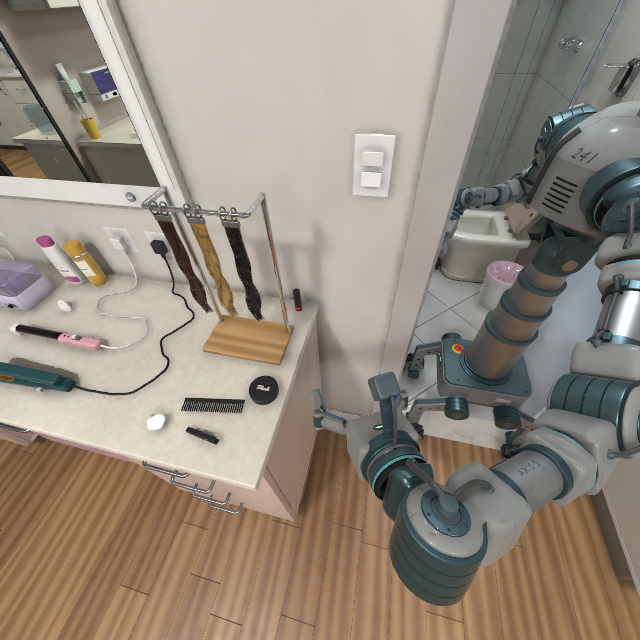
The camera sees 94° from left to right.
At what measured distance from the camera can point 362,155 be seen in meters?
0.558

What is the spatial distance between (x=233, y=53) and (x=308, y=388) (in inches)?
33.89

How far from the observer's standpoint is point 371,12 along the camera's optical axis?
1.411 ft

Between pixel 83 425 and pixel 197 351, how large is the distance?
0.288m

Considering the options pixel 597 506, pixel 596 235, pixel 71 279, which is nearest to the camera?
pixel 596 235

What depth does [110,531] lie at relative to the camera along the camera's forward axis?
1.211m

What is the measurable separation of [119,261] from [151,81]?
1.980 feet

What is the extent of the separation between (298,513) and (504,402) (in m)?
0.940

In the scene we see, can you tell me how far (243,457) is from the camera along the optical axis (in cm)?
61.4

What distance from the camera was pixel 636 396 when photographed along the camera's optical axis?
35.6 cm

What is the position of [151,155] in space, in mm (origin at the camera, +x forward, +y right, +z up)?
(645, -366, 357)

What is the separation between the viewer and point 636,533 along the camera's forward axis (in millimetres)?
1003

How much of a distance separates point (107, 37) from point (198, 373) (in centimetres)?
66.6

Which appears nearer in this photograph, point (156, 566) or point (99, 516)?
point (156, 566)

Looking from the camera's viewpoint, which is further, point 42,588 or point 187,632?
point 42,588

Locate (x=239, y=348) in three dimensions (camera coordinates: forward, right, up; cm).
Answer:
(78.4, -21.2, -7.5)

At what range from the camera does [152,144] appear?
62.6cm

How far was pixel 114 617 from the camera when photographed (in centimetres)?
104.2

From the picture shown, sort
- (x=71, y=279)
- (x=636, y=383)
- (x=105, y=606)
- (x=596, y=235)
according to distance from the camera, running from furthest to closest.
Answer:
1. (x=105, y=606)
2. (x=71, y=279)
3. (x=596, y=235)
4. (x=636, y=383)

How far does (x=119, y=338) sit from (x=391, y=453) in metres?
0.844

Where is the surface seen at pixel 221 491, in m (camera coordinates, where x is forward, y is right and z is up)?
(0.988, -0.328, -0.571)

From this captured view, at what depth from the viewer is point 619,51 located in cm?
138.3

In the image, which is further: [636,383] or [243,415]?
[243,415]
